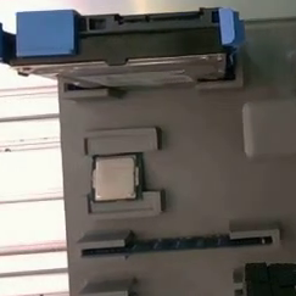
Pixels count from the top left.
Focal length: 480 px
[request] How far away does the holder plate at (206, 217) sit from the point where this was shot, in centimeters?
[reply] 37.1 cm
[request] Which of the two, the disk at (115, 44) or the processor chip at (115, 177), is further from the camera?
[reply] the processor chip
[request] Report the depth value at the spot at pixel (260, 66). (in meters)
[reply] 0.359 m
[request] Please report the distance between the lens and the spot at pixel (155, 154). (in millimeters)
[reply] 373 mm
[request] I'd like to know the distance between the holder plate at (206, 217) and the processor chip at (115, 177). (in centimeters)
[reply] 7.5 cm
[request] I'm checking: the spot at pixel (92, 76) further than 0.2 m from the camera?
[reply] yes
